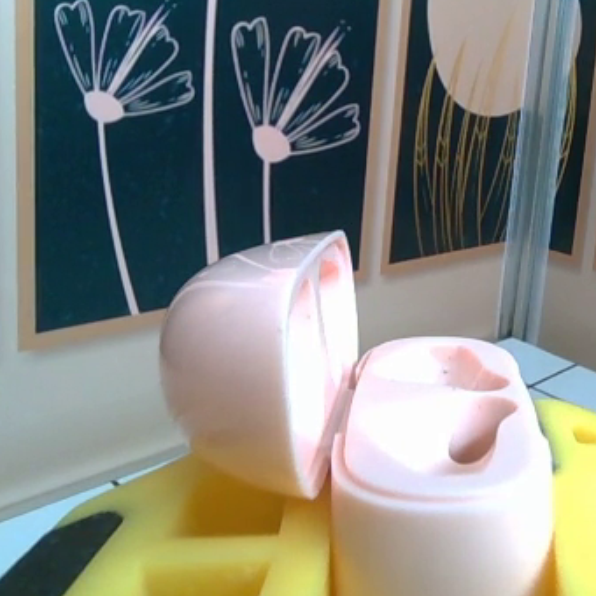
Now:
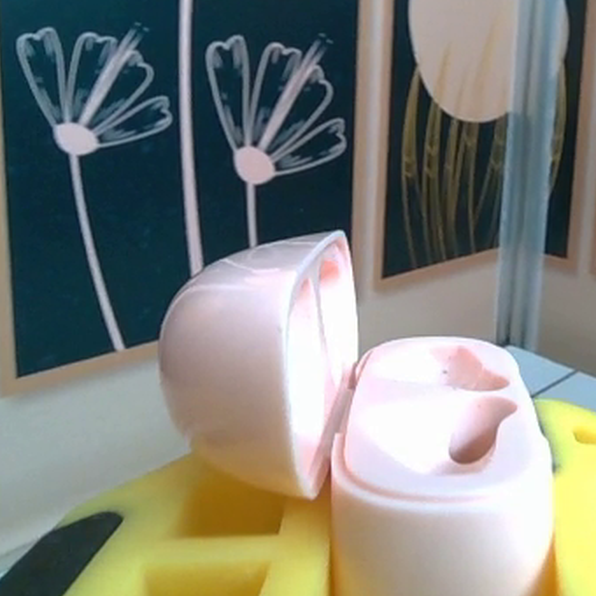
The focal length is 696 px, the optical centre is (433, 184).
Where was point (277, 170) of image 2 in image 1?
[293, 150]
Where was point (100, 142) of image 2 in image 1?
[126, 112]
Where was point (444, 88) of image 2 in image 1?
[458, 81]
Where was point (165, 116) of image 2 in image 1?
[189, 90]
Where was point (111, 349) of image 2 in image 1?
[126, 313]
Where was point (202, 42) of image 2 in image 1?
[227, 22]
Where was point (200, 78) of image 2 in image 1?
[224, 55]
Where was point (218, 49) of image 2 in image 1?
[241, 29]
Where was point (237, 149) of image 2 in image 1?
[255, 127]
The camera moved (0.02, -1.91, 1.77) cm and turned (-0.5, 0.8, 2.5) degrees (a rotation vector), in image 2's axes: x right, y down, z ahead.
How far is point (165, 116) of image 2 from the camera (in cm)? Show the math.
Match in image 1: (189, 90)
Lens distortion: small
With the camera's turn undone = (189, 90) rotated by (0.5, -0.8, -2.5) degrees = (174, 94)
Shift in y = 94 - 116 = -22 px
Pixels from centre = 94 - 184 = -90 px
Depth = (focal length * move down - pixels from centre * move ahead) / shift = (696 * (-1.91) - (-90) * 1.77) / (-22) = (-1329.36 - (-159.3)) / (-22) = -1170.06 / (-22) = 53.2 cm
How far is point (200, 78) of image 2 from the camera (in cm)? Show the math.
Match in image 1: (224, 55)
Lens distortion: small
With the camera's turn undone = (224, 55) rotated by (0.5, -0.8, -2.5) degrees = (207, 58)
Shift in y = 58 - 78 = -20 px
Pixels from centre = 58 - 184 = -126 px
Depth = (focal length * move down - pixels from centre * move ahead) / shift = (696 * (-1.91) - (-126) * 1.77) / (-20) = (-1329.36 - (-223.02)) / (-20) = -1106.34 / (-20) = 55.3 cm
